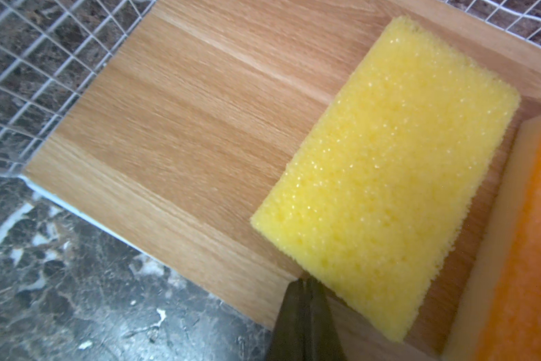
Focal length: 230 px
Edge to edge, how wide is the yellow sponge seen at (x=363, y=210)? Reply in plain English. Approximately 0.070 meters.
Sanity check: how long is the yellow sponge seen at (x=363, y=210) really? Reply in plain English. 0.115 meters end to end.
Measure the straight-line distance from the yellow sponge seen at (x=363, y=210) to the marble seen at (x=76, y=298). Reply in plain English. approx 0.140 meters
